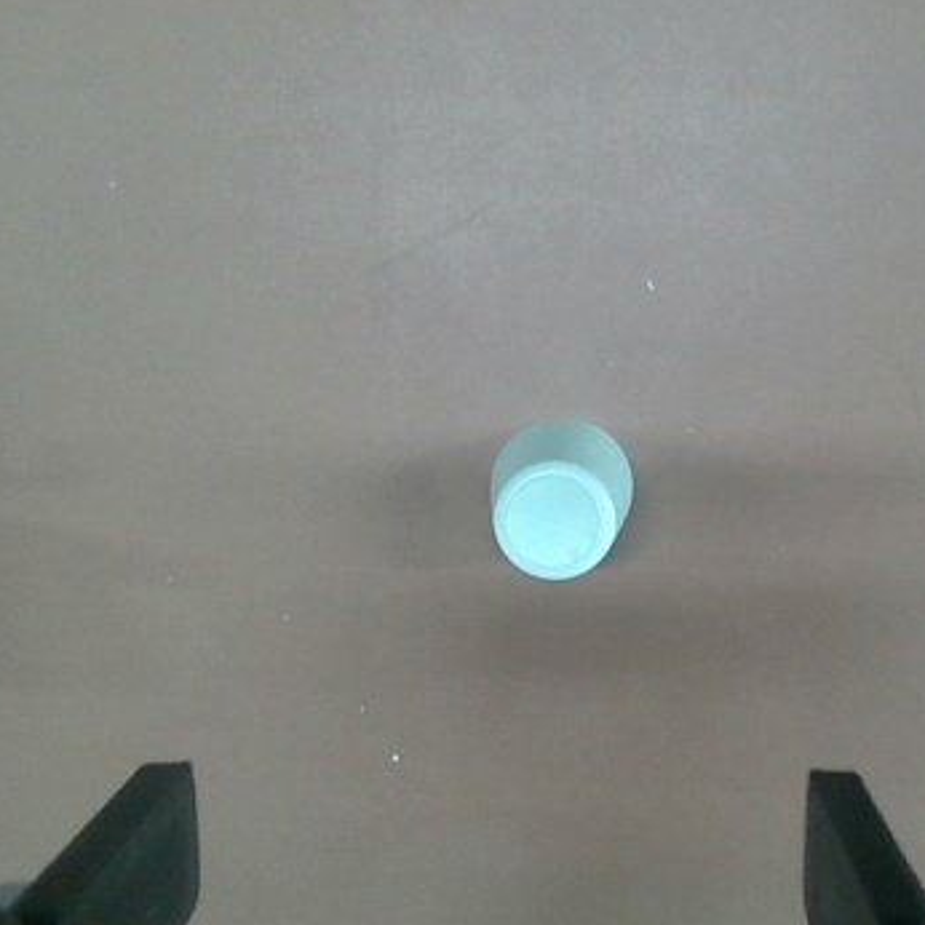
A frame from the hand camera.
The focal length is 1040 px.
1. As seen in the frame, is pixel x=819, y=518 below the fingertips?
No
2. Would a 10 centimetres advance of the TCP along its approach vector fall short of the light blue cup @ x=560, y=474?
Yes
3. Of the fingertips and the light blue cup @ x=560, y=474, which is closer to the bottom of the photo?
The fingertips
